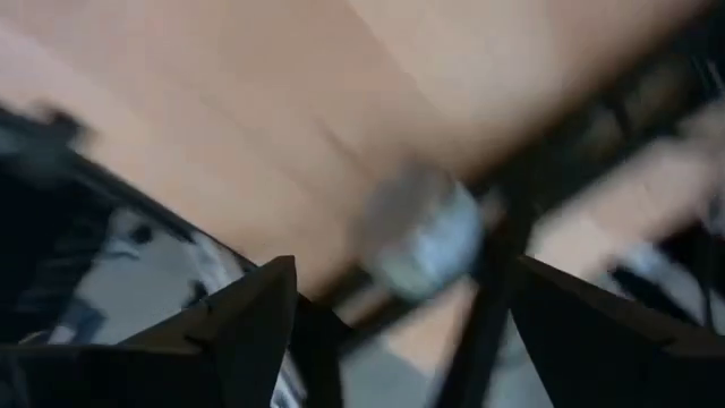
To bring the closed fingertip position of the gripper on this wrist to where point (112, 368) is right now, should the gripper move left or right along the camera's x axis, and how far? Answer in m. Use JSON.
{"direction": "left", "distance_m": 0.038}

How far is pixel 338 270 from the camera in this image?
312 mm

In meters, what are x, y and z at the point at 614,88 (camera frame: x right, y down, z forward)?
(0.161, -0.075, 0.234)

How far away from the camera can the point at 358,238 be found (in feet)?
0.97

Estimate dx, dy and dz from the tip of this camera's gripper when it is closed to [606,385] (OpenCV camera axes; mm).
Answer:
(34, 15, -42)

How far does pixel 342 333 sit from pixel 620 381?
0.959 feet

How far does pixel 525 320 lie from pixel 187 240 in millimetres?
256

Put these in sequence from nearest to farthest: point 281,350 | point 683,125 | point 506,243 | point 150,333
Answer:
1. point 150,333
2. point 281,350
3. point 506,243
4. point 683,125

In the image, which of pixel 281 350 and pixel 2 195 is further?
pixel 2 195

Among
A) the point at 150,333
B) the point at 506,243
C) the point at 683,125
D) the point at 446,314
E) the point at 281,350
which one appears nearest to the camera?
the point at 150,333

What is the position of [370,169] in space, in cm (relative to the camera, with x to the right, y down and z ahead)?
(0.5, -2.6, 26.4)

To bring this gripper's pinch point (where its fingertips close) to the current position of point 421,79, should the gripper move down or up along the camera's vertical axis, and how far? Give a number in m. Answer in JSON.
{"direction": "up", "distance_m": 0.098}

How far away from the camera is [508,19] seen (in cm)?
21.9

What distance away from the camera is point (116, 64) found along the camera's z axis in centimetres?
20.8

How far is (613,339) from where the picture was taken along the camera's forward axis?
0.213 ft

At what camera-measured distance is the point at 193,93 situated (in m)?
0.22

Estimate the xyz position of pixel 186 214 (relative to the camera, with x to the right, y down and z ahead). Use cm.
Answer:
(-13.0, 0.7, 26.8)

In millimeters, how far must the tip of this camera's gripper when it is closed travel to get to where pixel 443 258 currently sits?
112

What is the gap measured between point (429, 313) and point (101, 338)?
0.928 ft

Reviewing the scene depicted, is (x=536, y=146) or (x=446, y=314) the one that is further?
(x=446, y=314)

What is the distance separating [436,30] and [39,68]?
0.23 meters

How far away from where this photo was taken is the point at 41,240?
25.3cm

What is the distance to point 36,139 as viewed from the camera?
217 mm

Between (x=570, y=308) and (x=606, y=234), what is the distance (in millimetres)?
299

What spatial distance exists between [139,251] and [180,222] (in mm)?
44

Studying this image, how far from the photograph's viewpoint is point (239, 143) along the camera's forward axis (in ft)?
0.80

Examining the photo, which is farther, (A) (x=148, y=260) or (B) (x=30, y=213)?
(A) (x=148, y=260)
